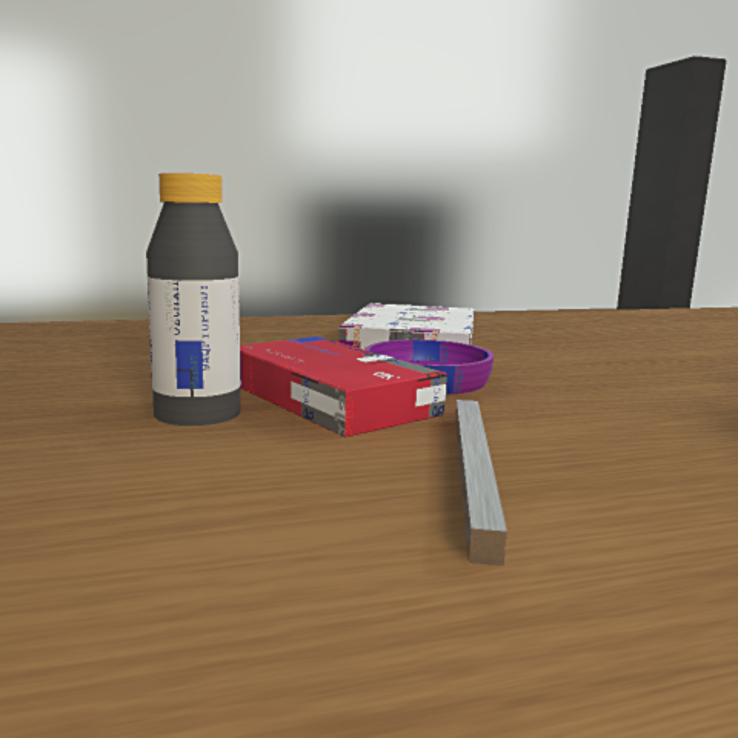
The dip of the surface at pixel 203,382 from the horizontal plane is 90 degrees.
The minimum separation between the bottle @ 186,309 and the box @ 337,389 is 0.019 m.
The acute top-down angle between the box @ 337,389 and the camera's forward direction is 39 degrees.
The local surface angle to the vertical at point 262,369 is 1 degree.
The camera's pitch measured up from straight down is 77 degrees.
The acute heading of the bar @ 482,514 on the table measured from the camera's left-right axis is 84 degrees.
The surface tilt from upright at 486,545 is 0 degrees.
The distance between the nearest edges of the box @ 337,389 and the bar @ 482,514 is 0.011 m.
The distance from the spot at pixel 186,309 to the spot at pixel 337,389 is 0.081 m.
